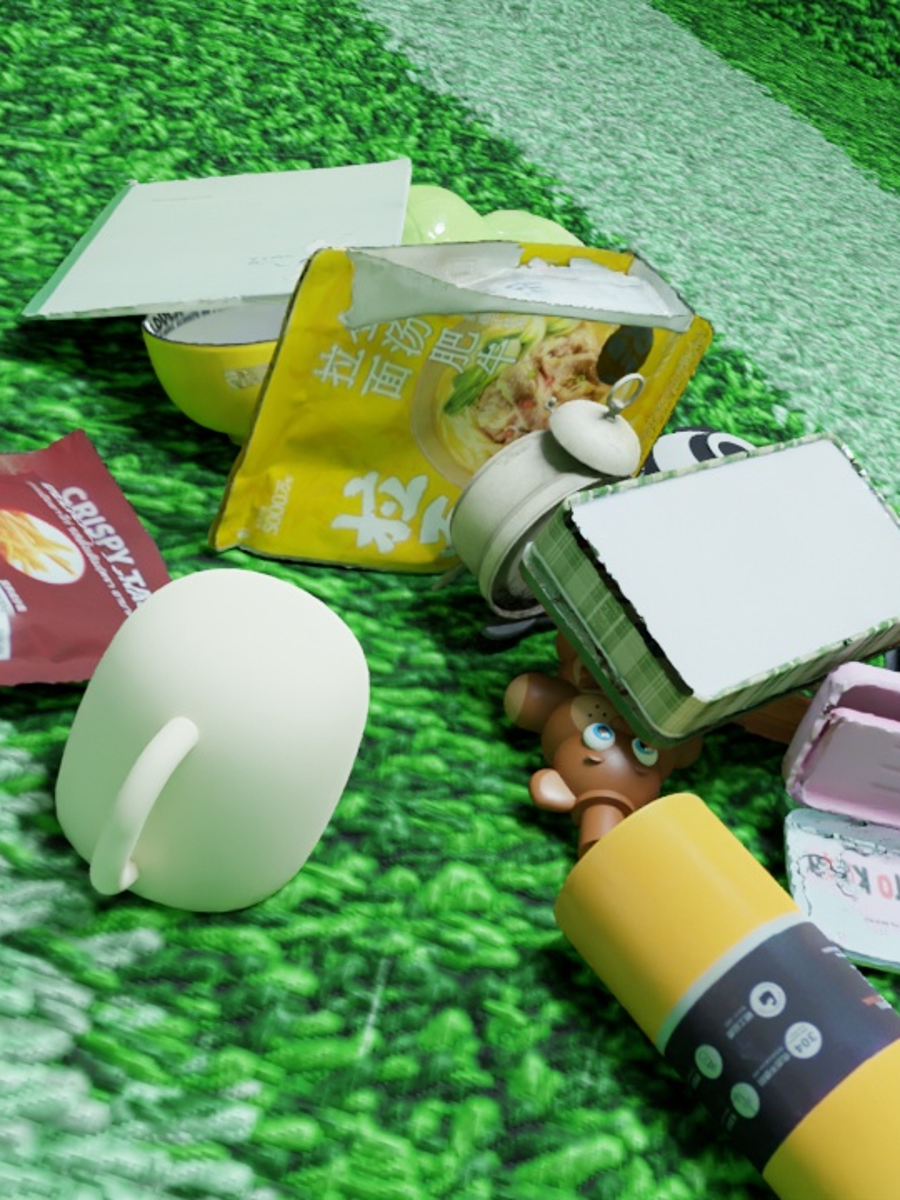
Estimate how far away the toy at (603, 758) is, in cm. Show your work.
Endpoints: (519, 676), (646, 806)
Real span ~ 8.1 cm
Span in the image = sqrt((646 - 519)**2 + (806 - 676)**2) = 182 px
Focal length ~ 1530 px
Depth = focal length * real span / span in the image = 1530 * 8.1 / 182 = 68.1 cm
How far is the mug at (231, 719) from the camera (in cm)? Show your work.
Endpoints: (212, 570), (212, 913)
Real span ~ 12.1 cm
Span in the image = 913 - 570 = 343 px
Depth = focal length * real span / span in the image = 1530 * 12.1 / 343 = 54.0 cm
